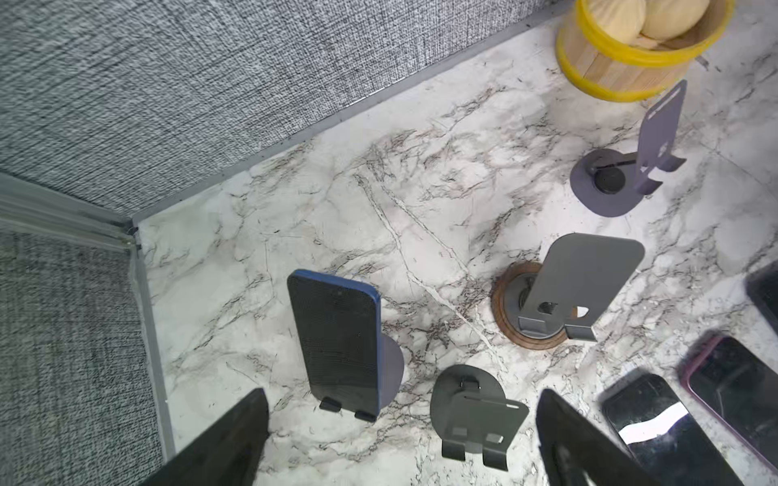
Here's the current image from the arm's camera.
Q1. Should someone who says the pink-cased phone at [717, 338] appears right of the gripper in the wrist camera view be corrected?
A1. No.

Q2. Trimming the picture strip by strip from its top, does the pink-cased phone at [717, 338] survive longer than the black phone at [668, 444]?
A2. No.

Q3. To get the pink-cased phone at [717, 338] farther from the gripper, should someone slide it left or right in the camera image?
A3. Right.

